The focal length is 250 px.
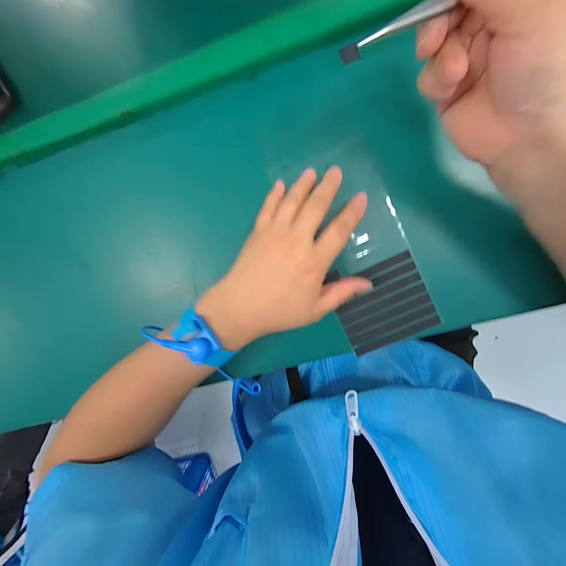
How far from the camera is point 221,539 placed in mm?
167

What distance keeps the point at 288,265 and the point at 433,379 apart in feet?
0.80

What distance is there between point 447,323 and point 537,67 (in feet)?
0.66

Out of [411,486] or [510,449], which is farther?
[510,449]

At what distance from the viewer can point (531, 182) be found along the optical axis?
0.17m

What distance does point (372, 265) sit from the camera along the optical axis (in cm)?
26.0

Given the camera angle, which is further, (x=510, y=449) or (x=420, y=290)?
(x=420, y=290)

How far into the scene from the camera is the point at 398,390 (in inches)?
9.11

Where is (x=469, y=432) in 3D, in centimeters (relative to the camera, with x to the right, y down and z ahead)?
(14.1, 11.3, 19.1)

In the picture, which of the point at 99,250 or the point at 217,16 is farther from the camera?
the point at 217,16

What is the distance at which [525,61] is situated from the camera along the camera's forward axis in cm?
13.3

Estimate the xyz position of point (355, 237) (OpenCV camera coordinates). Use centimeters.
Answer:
(7.5, -4.7, 26.2)

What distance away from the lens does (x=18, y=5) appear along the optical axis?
2.791 ft

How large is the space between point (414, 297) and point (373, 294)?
4.1cm

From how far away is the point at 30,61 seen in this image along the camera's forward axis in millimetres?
829

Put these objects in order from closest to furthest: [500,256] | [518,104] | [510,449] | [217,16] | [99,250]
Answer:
[518,104] → [510,449] → [500,256] → [99,250] → [217,16]

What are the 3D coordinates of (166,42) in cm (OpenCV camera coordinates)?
(-59.5, -122.9, 129.1)

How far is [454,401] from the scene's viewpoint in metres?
0.21

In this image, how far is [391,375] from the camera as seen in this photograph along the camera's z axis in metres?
0.31

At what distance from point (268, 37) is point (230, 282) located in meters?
0.22

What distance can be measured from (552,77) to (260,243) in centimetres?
19.5

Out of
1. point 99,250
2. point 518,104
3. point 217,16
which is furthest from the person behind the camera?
point 217,16

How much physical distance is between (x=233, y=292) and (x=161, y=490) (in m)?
0.17
